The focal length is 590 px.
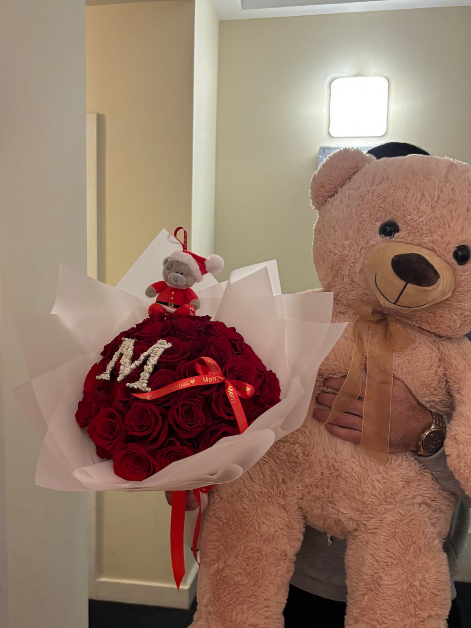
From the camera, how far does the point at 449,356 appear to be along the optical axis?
89cm

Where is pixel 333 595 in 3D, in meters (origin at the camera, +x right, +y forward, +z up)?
(0.18, 1.06, -0.51)

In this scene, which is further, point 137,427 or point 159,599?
point 159,599

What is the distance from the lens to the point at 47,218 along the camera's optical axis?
1.14 m

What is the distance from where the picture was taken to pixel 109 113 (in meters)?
2.38

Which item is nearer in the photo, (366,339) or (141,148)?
(366,339)

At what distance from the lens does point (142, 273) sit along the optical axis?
938mm

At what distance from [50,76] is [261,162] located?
1.77 meters

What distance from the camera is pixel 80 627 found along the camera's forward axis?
1308 millimetres

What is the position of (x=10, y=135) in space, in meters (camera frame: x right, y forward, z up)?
(-0.38, 1.01, 0.30)

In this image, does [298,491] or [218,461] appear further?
[298,491]

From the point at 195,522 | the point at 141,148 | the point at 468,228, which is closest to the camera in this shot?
the point at 468,228

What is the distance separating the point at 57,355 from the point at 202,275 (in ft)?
0.83

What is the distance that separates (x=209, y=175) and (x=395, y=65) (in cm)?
94

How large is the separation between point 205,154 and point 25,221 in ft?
5.52

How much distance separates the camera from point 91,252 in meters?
2.41

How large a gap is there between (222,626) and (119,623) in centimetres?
183

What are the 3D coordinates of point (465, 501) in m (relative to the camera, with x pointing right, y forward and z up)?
(0.36, 0.94, -0.30)

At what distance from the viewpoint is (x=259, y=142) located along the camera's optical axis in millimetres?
2820

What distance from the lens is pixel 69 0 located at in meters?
1.22

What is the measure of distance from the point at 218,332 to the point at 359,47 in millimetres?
2372

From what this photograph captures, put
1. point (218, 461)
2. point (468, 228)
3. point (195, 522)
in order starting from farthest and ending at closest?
point (195, 522)
point (468, 228)
point (218, 461)

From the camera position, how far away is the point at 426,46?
2672mm
